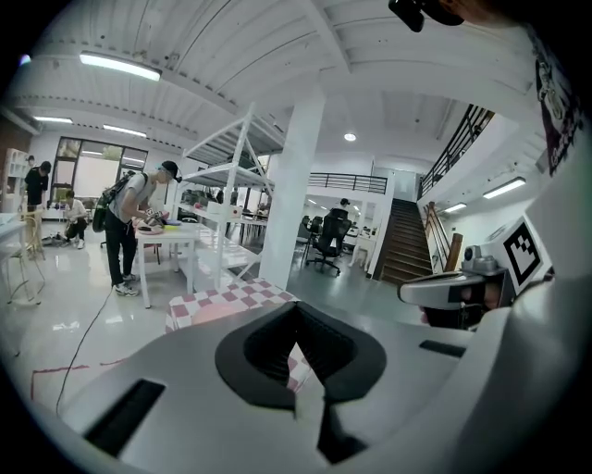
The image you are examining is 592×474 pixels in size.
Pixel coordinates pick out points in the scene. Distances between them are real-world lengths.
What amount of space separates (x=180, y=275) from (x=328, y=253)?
239.2 cm

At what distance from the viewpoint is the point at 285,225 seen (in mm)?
1266

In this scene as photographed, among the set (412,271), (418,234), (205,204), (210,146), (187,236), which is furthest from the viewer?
(418,234)

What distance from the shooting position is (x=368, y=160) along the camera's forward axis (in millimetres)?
5565

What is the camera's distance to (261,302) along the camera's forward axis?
0.713m

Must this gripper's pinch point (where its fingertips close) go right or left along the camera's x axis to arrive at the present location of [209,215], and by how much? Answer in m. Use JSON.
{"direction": "left", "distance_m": 0.730}

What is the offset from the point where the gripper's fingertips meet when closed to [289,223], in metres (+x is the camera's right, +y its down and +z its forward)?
(-0.041, -0.158, 1.197)

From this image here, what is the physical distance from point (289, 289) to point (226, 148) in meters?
2.040

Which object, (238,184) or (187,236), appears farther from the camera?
(238,184)

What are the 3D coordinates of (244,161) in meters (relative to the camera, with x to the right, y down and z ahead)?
(-0.471, -0.707, 1.218)

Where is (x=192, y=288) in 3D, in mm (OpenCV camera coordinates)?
(-1156, 620, 1343)

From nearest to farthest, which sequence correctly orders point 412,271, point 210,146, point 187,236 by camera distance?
point 187,236
point 210,146
point 412,271

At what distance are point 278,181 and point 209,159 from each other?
66.35 inches

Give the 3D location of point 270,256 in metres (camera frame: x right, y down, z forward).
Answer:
(-0.217, 0.212, 1.303)

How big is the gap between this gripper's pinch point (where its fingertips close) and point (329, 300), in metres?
1.797

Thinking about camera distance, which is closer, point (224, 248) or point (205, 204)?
point (224, 248)

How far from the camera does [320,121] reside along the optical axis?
1265mm

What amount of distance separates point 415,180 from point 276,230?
6.873 meters

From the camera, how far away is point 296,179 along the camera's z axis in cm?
123.0

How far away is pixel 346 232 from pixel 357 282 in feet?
3.008

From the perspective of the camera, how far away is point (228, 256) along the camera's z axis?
1.357 metres

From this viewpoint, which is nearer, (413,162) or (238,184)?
(238,184)

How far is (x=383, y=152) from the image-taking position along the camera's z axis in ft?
16.105

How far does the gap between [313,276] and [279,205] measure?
4.902ft

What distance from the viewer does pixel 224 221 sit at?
0.982 meters

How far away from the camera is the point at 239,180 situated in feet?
4.863

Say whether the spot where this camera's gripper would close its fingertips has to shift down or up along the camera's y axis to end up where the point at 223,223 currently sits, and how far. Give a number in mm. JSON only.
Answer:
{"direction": "up", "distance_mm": 137}
